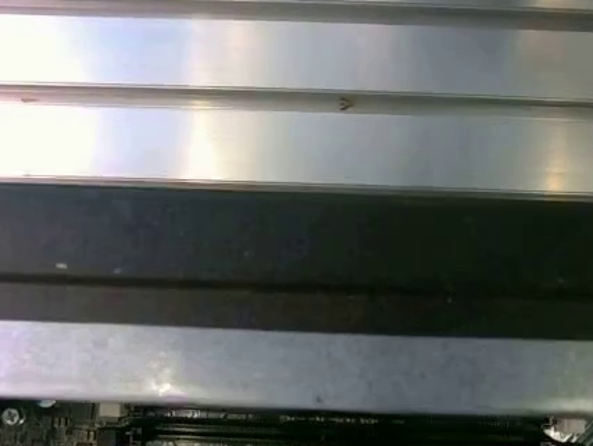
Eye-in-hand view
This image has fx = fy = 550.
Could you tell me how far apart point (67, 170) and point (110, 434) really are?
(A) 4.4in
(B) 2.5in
(A) 4.4in
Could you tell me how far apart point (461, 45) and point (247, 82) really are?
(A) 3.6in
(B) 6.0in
(A) 3.6in
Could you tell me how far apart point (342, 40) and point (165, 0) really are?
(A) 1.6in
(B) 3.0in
(B) 3.0in
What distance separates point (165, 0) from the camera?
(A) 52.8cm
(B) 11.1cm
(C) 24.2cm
(C) 24.2cm
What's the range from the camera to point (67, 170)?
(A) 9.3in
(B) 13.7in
(A) 9.3in
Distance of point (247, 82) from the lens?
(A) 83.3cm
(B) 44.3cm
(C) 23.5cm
(C) 23.5cm
